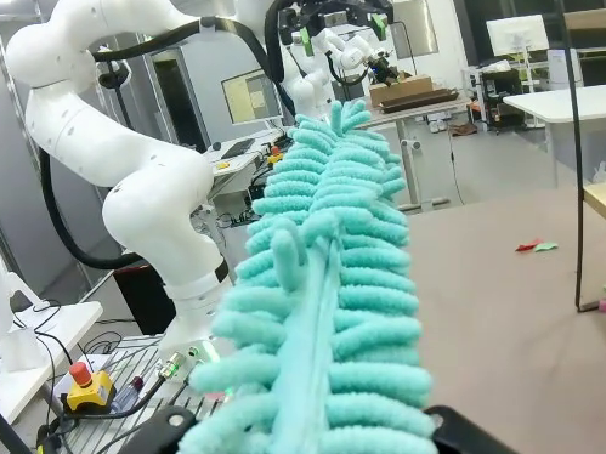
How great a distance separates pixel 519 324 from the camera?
18.53 inches

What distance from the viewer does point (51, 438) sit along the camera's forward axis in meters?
0.650

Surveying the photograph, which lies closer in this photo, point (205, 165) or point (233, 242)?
point (205, 165)

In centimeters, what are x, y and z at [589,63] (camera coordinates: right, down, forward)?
(432.1, -251.4, 527.3)

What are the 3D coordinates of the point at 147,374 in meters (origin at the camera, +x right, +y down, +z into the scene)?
(-0.319, 0.300, 0.819)

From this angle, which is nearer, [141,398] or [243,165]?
[141,398]

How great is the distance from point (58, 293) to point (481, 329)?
3483 millimetres

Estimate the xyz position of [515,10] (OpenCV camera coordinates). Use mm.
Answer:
(3109, -3214, 5336)

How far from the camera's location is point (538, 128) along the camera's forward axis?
14.509 ft

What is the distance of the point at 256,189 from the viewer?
216.0 centimetres

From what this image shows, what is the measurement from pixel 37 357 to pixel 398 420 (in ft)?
2.937

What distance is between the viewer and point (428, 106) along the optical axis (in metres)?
1.958

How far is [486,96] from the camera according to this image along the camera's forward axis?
15.169ft

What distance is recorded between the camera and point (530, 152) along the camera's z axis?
3721 mm

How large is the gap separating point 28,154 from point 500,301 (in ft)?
11.648

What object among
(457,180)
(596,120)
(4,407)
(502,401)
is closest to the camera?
(502,401)

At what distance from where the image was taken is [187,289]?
2.281ft

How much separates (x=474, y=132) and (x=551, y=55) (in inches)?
55.31

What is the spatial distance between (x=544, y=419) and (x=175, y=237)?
0.554 meters

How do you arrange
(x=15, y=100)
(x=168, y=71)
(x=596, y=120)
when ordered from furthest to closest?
1. (x=168, y=71)
2. (x=15, y=100)
3. (x=596, y=120)

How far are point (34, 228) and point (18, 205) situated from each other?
0.243 metres

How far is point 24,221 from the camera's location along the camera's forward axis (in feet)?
9.551

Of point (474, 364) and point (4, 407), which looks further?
point (4, 407)
